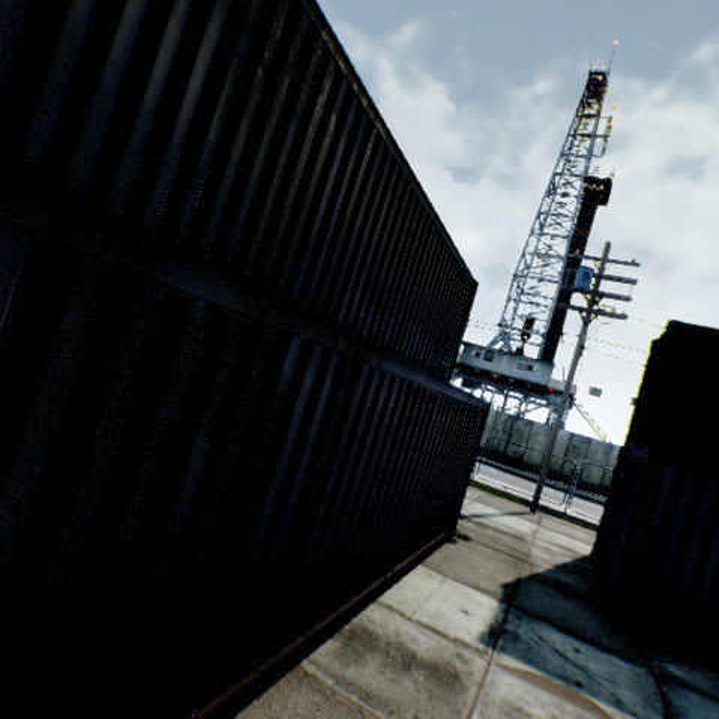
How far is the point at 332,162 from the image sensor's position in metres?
5.55

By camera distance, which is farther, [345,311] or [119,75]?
[345,311]

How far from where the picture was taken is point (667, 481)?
26.2 ft

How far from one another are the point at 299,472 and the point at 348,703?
7.11ft

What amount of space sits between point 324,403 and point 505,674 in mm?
4018

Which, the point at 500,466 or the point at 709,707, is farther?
the point at 500,466

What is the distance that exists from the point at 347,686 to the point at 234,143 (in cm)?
493

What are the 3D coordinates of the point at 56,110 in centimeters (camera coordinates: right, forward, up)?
(-181, 293, 149)

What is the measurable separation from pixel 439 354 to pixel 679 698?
7209mm

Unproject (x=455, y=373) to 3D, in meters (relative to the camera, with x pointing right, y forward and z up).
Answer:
(8.15, 40.03, -1.11)

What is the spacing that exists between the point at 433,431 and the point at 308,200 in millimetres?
3580

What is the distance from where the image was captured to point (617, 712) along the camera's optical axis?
5219 mm

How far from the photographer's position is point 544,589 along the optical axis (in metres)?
8.68

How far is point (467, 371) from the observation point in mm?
40747

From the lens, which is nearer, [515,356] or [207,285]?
[207,285]

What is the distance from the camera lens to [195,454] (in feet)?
8.57

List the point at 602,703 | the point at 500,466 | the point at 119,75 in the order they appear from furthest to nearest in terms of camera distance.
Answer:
1. the point at 500,466
2. the point at 602,703
3. the point at 119,75

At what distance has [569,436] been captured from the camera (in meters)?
31.3

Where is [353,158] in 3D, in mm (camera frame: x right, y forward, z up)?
(-58, 5909, 2477)

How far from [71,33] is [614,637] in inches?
376

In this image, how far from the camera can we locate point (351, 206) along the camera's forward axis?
6161 mm

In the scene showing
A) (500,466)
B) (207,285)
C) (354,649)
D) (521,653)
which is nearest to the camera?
(207,285)

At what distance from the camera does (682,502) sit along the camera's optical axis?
785 centimetres
